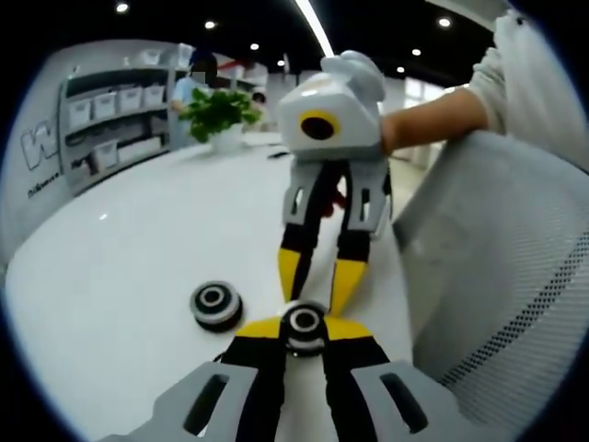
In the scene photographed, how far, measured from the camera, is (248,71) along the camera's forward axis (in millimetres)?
2837

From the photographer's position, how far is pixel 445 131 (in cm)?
17.7

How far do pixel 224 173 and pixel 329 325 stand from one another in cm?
49.3

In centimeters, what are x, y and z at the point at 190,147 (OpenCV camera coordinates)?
(-72.2, -51.8, 107.8)

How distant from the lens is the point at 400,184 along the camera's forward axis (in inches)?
103.25

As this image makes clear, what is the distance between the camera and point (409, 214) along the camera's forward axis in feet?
0.859

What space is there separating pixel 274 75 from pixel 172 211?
5.147 metres

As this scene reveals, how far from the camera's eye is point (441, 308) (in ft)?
0.486

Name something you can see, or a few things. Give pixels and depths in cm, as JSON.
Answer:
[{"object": "wheel", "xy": [304, 324], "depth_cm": 12.1}]

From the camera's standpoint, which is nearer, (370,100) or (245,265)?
(370,100)

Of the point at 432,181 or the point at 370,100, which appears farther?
the point at 432,181

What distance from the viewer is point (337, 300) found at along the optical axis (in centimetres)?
13.1

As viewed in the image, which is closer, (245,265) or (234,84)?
(245,265)

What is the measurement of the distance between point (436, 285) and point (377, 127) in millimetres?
178

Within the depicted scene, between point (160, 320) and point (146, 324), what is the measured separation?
16 mm

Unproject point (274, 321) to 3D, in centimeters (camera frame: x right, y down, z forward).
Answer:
(-1.4, 5.4, 10.0)

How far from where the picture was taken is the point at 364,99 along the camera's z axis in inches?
4.33

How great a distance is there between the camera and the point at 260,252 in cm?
21.5
